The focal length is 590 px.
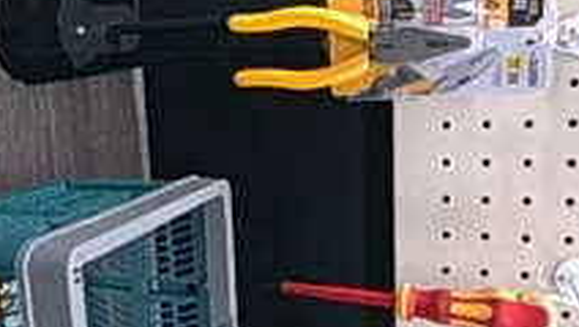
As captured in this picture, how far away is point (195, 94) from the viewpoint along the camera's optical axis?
59.1 cm

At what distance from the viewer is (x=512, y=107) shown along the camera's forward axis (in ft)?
1.483

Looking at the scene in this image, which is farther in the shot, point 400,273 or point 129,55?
point 129,55

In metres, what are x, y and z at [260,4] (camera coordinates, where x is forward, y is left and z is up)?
(0.556, 0.028, 0.150)

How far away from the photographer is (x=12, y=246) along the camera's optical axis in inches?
11.85

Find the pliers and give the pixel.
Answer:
(296, 20)

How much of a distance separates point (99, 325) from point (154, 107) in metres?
0.228

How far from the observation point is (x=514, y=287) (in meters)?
0.470

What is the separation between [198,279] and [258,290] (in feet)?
0.487

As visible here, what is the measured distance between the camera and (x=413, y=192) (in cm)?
48.2

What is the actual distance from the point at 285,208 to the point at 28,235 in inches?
11.60

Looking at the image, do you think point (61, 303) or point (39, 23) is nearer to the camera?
point (61, 303)

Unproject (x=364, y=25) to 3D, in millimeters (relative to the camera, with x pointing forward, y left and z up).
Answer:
(388, -47, 89)

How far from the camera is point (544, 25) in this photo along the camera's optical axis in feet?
1.205

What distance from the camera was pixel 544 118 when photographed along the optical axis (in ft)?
1.466

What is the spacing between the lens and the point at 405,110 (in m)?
0.475

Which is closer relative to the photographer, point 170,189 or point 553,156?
point 170,189

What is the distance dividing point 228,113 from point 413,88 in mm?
233
